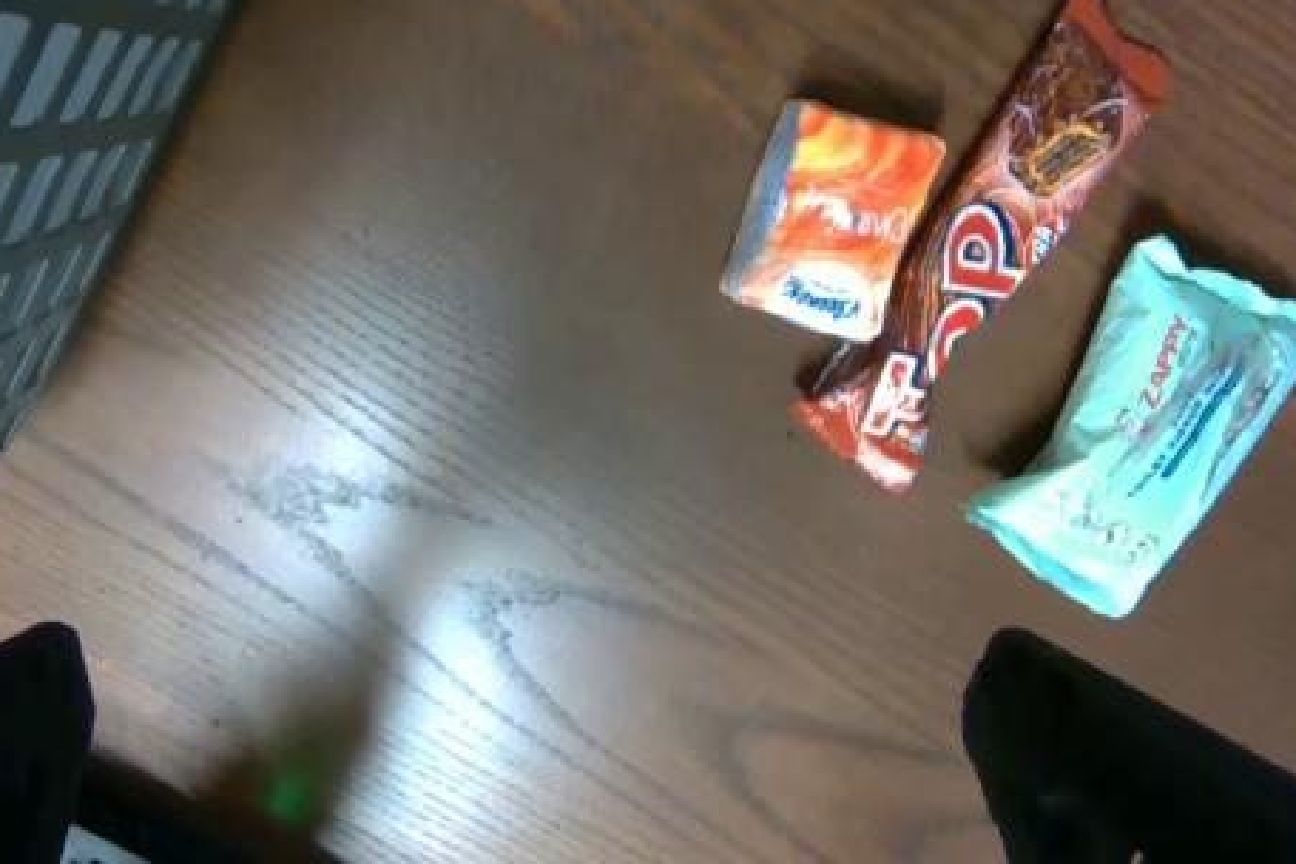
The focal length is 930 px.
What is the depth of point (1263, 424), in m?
0.318
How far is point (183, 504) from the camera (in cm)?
38.9
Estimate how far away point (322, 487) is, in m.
0.382
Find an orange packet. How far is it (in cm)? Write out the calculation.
Position in the image: (845, 171)
Endpoints: (793, 322), (866, 119)
Apparent span = √((866 - 793)² + (322 - 119)²) = 216 px
True span ≈ 7.2 cm
Depth = focal length · true span / apparent span = 930 · 7.2 / 216 = 31.0 cm
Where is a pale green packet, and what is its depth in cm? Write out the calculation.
Position in the image: (1200, 348)
Endpoints: (1043, 579), (1238, 278)
Apparent span = √((1238 - 1043)² + (579 - 278)²) = 359 px
True span ≈ 12.5 cm
Depth = focal length · true span / apparent span = 930 · 12.5 / 359 = 32.4 cm
